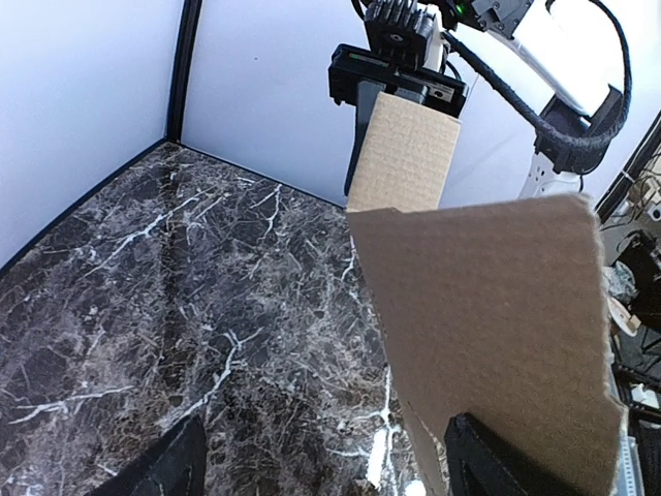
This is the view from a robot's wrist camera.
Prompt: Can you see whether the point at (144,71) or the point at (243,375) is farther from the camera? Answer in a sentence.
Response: That's the point at (144,71).

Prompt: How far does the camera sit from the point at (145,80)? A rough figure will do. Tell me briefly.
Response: Approximately 24 inches.

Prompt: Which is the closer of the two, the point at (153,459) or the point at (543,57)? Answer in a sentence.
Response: It looks like the point at (153,459) is nearer.

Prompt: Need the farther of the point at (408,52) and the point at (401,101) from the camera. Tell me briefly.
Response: Looks like the point at (408,52).

